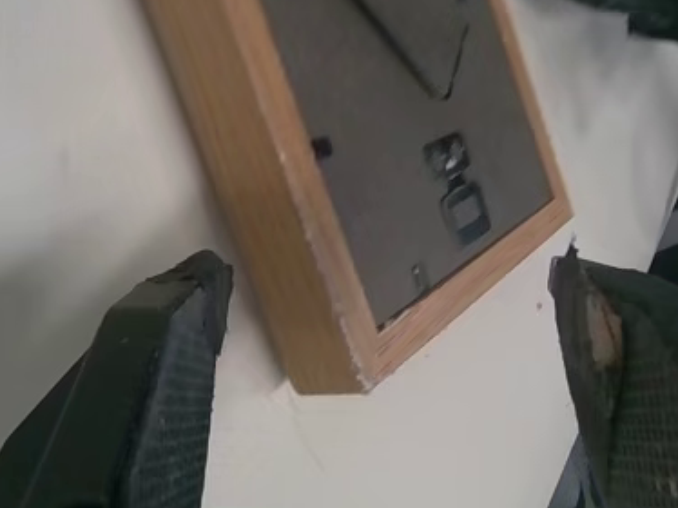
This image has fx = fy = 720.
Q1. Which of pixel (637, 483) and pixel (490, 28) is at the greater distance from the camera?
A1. It would be pixel (490, 28).

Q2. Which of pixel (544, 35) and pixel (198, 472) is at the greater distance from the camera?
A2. It would be pixel (544, 35).

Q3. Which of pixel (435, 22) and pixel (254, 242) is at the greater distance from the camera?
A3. It would be pixel (435, 22).

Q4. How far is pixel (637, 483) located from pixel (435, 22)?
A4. Approximately 13.2 cm.

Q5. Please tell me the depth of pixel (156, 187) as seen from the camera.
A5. Somewhere near 14.2 cm.

